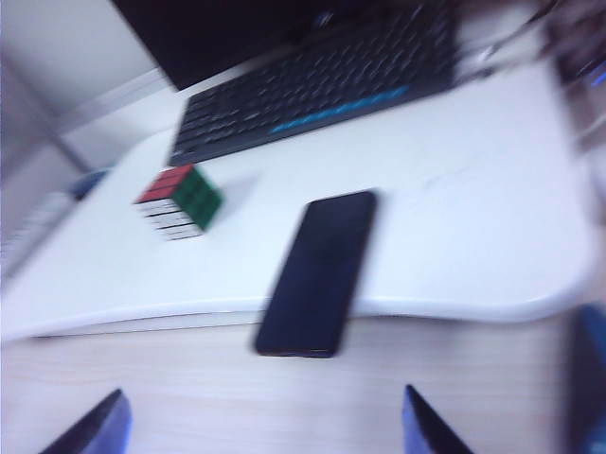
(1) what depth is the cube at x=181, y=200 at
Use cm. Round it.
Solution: 45 cm
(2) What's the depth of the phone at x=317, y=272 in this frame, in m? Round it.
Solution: 0.32 m
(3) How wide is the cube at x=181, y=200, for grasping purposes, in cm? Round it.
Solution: 7 cm
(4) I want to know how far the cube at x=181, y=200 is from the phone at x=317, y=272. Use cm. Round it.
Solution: 20 cm
